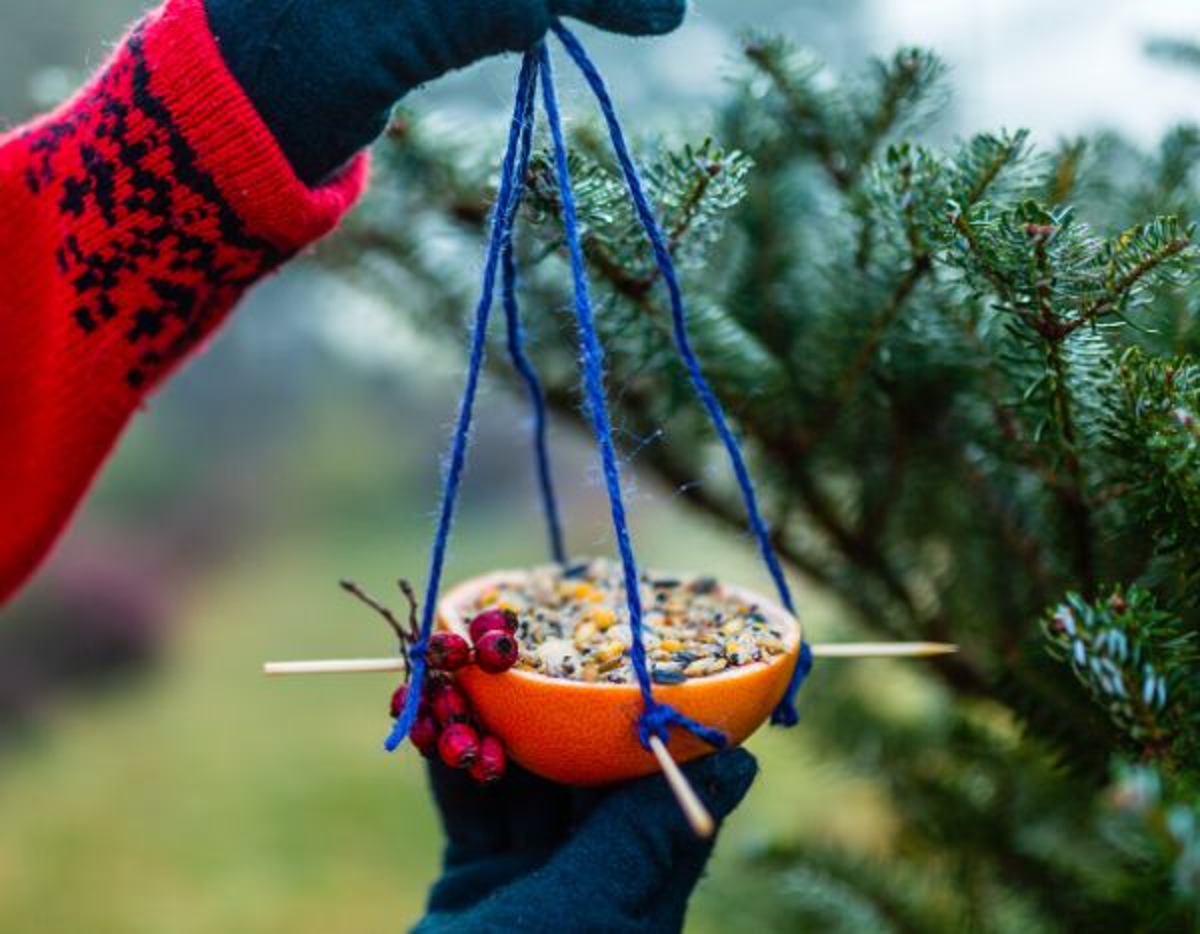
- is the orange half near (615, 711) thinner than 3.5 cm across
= no
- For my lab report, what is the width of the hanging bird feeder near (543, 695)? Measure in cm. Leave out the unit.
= 16.6
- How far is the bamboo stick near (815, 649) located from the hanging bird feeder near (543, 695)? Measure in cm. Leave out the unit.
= 8.9
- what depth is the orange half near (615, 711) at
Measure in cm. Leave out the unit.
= 42.3
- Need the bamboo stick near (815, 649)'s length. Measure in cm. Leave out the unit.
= 17.9
